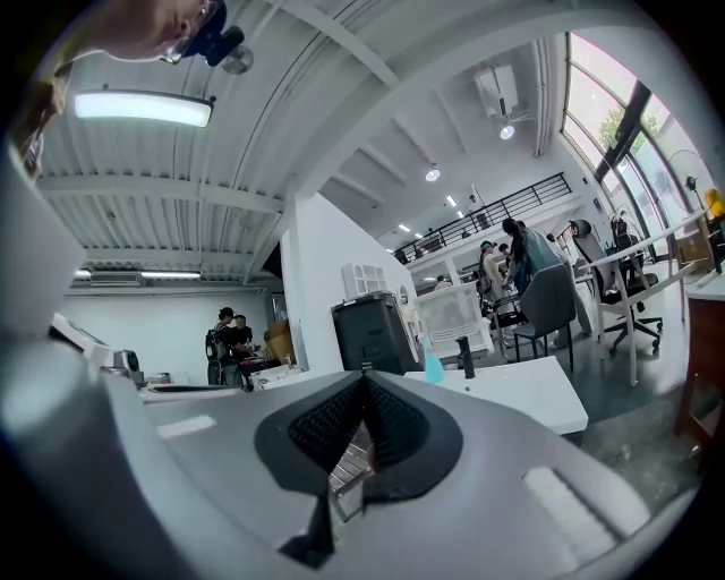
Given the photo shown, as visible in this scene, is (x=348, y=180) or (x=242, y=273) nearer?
(x=242, y=273)

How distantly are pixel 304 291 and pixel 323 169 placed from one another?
3.981 feet

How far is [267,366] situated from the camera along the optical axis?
1988mm

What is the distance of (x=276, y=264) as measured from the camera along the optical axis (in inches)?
132.18

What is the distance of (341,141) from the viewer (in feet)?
3.97

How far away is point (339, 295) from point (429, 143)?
5.30m

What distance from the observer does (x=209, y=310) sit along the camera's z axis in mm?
3067

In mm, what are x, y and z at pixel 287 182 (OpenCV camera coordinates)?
(-937, -1257, 1776)

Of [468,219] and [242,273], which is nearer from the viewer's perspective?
[242,273]

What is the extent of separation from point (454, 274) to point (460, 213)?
248.5cm

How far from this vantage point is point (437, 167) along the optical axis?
5045 millimetres

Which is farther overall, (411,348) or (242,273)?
(242,273)

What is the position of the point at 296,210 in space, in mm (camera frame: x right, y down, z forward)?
(-709, -794, 1612)

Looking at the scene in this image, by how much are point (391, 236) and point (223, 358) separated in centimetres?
719.9

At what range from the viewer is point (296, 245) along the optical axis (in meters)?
1.57

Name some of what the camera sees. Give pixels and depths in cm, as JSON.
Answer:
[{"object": "bottle", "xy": [433, 365], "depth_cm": 67.9}]

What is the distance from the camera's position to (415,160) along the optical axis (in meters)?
4.93

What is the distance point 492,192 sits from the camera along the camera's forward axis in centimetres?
437.9
